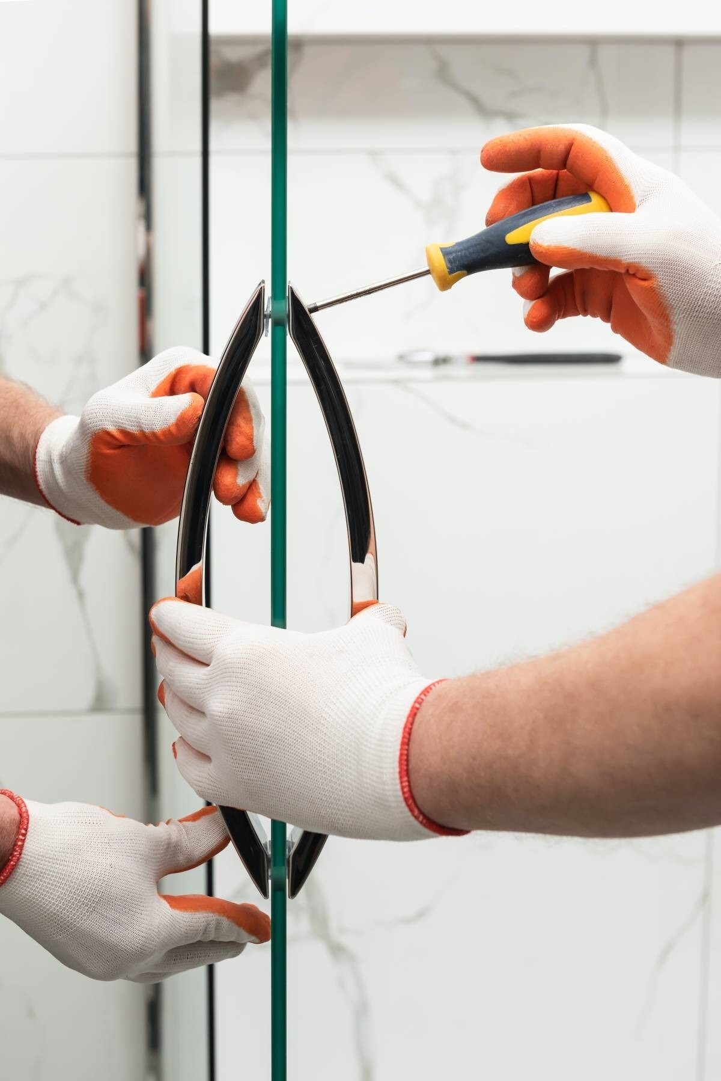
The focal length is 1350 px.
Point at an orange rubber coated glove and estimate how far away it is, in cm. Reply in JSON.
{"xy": [151, 448], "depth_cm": 75.3}
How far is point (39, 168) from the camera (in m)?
0.87
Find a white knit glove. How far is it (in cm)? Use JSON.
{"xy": [295, 719], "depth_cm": 61.1}
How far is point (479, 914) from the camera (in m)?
1.02
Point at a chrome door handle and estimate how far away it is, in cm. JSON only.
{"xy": [198, 520], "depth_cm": 61.6}
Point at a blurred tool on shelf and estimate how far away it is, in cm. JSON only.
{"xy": [501, 358], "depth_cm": 96.1}
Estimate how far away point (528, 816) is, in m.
0.57
